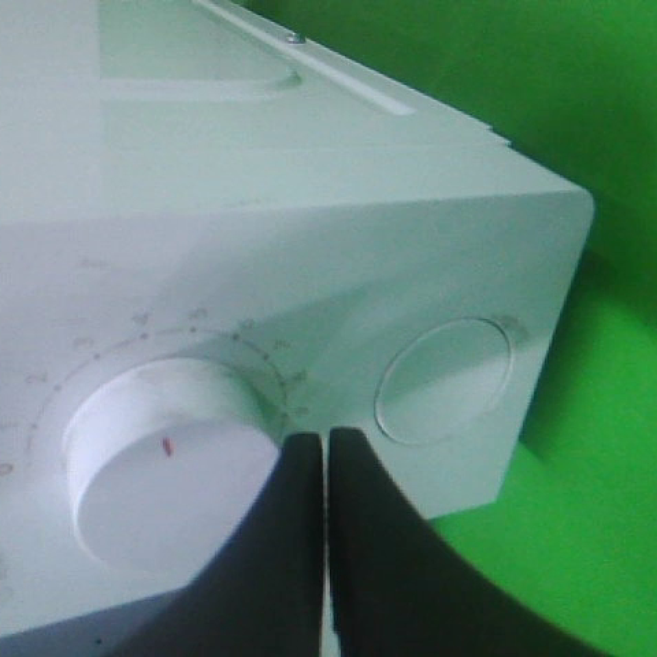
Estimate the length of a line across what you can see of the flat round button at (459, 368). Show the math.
Real size ≈ 3.3 cm
Endpoints: (379, 427), (505, 335)
Apparent size = √((505 − 379)² + (427 − 335)²) = 156 px
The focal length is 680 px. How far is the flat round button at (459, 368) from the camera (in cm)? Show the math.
Depth = focal length × real size / apparent size = 680 × 3.3 / 156 = 14.4 cm
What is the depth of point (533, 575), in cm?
18.9
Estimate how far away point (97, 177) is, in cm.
11.3
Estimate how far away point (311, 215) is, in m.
0.117
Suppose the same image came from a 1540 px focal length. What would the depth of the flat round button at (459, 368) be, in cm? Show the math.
Depth = focal length × real size / apparent size = 1540 × 3.3 / 156 = 32.6 cm
